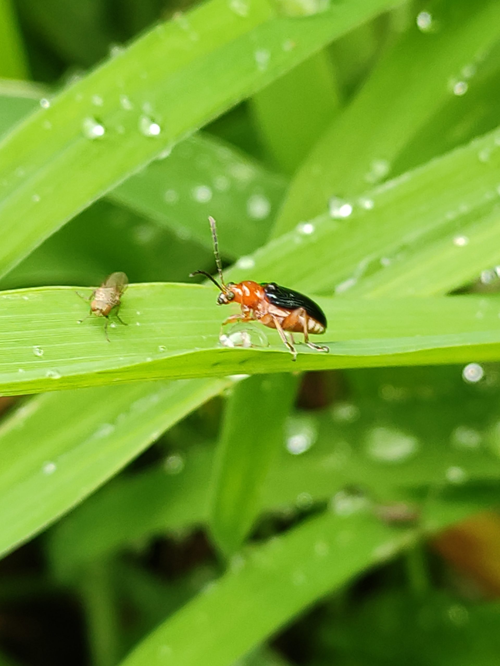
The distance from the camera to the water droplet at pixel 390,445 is 6.8 cm.
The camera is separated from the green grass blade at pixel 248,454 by 6.1 cm.
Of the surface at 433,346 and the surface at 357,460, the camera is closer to the surface at 433,346.
